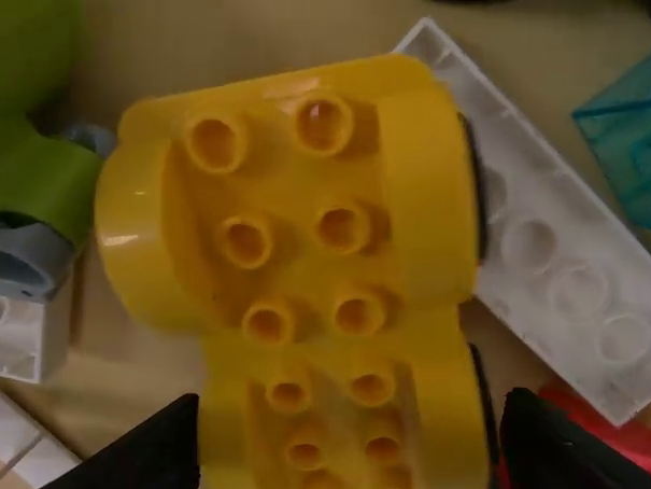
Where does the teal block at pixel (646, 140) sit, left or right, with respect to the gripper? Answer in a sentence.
To grasp the teal block at pixel (646, 140), the jaws have to slide right.
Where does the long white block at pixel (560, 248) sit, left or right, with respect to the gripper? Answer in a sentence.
To grasp the long white block at pixel (560, 248), the jaws have to slide right.
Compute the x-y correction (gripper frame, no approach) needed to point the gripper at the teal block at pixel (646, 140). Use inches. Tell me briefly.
You'd move 2.4 inches to the right and 2.3 inches up.
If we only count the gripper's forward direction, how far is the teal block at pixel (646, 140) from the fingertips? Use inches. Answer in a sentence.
The remaining forward travel before the fingers are even with the teal block at pixel (646, 140) is 0.8 inches.
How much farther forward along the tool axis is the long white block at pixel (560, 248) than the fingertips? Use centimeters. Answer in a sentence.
Depth-wise, along the approach, the long white block at pixel (560, 248) lies in front of the fingers by 1.5 centimeters.
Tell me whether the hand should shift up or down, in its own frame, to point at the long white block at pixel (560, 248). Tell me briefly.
You'd move up.
